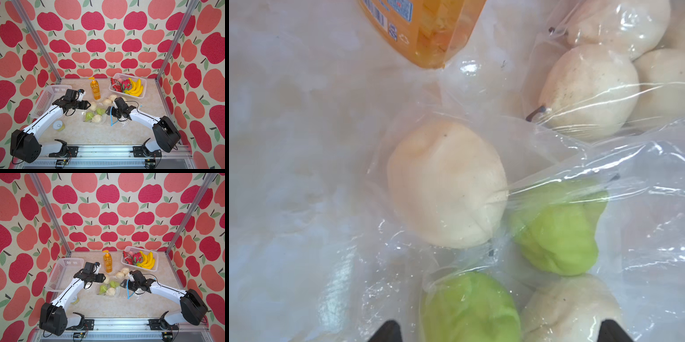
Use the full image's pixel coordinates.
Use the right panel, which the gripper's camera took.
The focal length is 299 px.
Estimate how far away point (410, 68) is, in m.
0.240
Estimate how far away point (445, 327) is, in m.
0.171
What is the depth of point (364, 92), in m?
0.226
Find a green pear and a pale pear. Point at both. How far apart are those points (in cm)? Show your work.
Green pear: at (471, 337), depth ≈ 16.9 cm
Pale pear: at (565, 327), depth ≈ 19.1 cm
Difference across the image ≈ 5.8 cm
Depth difference = 19.1 - 16.9 = 2.2 cm
Straight-line distance = sqrt(difference across the image^2 + depth difference^2) = sqrt(5.8^2 + 2.2^2) = 6.2 cm
